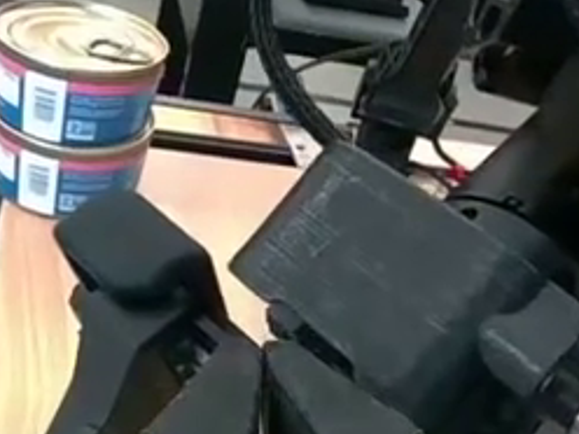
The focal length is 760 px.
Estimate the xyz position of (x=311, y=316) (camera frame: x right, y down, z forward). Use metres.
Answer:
(0.004, 0.020, 0.150)

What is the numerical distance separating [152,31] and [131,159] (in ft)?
0.217

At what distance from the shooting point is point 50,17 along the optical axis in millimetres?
362

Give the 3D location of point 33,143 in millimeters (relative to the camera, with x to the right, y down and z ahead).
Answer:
(-119, -34, 341)

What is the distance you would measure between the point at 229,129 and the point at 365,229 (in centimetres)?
68.7

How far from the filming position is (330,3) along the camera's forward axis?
1079 millimetres

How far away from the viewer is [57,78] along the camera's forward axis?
12.79 inches

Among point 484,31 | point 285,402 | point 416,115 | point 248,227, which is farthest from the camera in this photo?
point 416,115

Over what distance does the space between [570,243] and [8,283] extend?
0.231 metres

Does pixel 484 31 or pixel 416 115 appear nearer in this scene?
pixel 484 31

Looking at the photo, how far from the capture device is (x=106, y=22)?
1.223ft

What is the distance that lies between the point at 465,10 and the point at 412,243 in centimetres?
41.8

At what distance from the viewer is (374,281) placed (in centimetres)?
14.6

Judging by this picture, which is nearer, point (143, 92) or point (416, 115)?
point (143, 92)

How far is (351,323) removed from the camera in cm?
14.7

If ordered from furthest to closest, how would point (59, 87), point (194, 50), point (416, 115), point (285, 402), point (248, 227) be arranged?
point (194, 50) > point (416, 115) > point (248, 227) > point (59, 87) > point (285, 402)

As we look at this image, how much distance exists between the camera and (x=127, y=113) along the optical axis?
0.349m

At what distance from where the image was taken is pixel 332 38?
1035mm

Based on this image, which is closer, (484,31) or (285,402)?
(285,402)

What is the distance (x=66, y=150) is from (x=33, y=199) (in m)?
0.034

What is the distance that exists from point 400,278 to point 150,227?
84 mm

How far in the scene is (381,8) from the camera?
1094 mm

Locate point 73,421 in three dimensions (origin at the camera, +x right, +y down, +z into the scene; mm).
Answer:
(-56, 53, 189)
